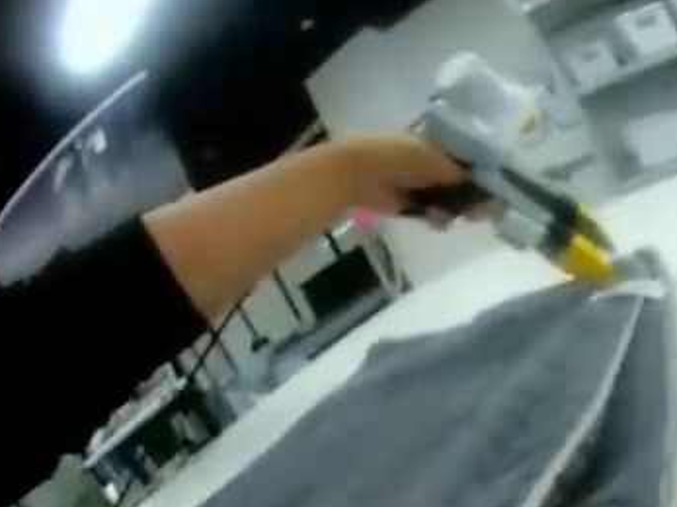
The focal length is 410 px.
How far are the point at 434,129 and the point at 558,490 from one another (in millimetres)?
248

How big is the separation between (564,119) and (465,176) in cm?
253.1

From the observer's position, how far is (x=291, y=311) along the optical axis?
15.847ft

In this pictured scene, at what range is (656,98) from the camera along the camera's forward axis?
1881 millimetres

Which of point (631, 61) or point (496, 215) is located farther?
point (631, 61)

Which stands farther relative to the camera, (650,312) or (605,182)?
(605,182)

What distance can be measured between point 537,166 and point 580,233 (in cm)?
250.1

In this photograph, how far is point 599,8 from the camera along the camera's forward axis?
187.9 cm

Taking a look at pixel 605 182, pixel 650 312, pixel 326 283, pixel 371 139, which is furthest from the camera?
pixel 326 283

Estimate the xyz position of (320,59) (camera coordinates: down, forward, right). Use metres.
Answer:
(-1.599, 3.174, -0.247)

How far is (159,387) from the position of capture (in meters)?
0.713

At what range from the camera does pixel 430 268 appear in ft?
9.613

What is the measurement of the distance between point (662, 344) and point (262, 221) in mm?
257

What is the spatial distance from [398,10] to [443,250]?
190.9 cm

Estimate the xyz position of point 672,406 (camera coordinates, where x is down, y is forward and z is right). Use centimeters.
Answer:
(5.1, 10.4, 11.6)

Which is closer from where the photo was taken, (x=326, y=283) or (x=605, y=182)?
(x=605, y=182)

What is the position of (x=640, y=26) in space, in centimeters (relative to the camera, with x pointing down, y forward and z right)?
(-122.3, 140.0, 128.0)

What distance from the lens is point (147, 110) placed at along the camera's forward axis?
806 millimetres

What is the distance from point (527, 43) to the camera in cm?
232.9

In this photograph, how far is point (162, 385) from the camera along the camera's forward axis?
71.8cm

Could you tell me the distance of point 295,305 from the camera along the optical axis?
477.8 cm

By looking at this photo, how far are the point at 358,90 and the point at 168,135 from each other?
2443 mm

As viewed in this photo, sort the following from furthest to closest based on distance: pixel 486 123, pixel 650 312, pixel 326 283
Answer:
pixel 326 283 → pixel 486 123 → pixel 650 312
